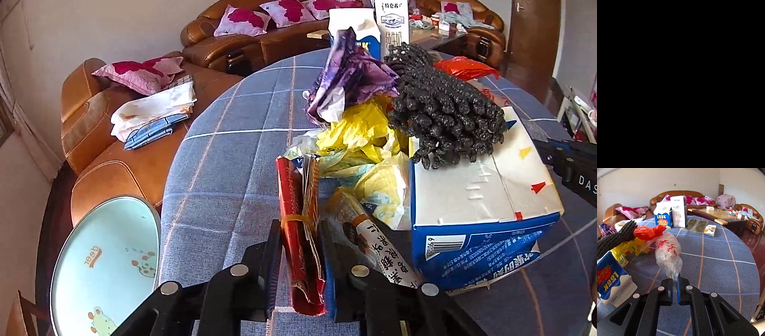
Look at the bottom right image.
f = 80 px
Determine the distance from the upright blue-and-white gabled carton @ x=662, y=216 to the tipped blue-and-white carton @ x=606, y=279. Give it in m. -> It's about 0.281 metres.
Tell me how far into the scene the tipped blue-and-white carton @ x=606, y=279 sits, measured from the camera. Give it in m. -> Depth: 0.078 metres.
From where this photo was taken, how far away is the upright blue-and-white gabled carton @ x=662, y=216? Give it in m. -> 0.287 metres or so.
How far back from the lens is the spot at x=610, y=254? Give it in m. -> Roughly 0.075 metres.
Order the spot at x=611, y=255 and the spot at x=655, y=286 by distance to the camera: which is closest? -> The nearer one is the spot at x=611, y=255.
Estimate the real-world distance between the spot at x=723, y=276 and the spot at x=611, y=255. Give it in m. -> Close to 0.201 metres.
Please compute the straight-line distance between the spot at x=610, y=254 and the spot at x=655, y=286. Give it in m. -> Roughly 0.099 metres.
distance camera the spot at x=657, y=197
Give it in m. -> Estimated at 1.865 metres.
